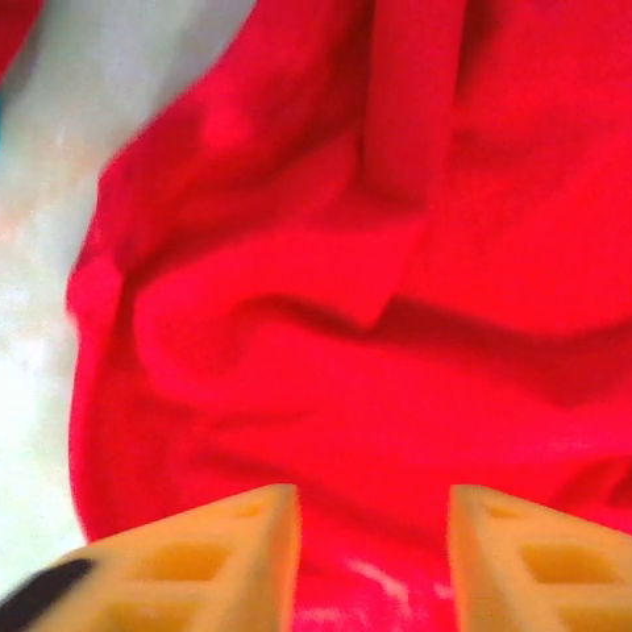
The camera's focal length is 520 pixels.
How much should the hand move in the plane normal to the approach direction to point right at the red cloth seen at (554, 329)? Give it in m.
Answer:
right: 0.076 m; down: 0.038 m
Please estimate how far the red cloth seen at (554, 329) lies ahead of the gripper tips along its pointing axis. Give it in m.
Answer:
0.119 m
